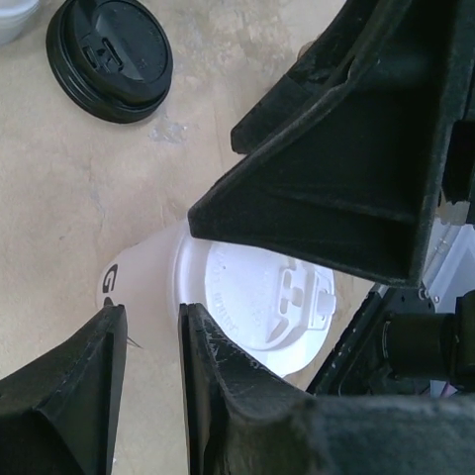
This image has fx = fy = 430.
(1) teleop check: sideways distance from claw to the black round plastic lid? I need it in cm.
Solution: left by 3.6 cm
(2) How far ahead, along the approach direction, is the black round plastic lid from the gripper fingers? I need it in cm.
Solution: ~19.4 cm
